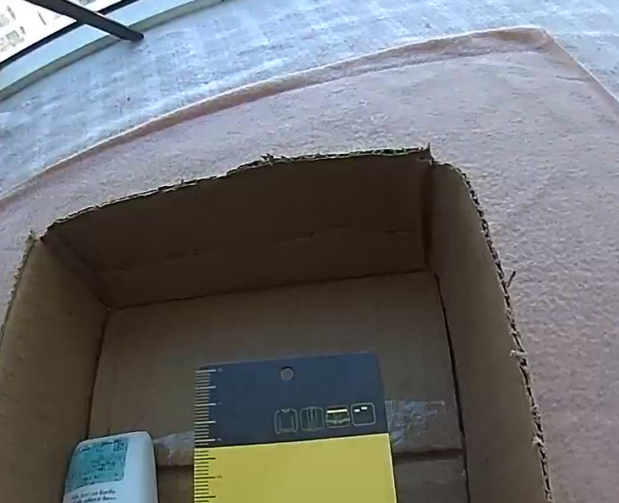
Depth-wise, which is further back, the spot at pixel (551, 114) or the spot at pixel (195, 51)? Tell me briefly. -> The spot at pixel (195, 51) is further.
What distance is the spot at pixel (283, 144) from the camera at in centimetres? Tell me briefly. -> The spot at pixel (283, 144) sits about 29.7 cm away.
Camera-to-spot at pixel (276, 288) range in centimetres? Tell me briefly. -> Looks like 22.9 cm.
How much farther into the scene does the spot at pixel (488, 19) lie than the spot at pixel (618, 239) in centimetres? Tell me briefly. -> Looks like 14.5 cm.
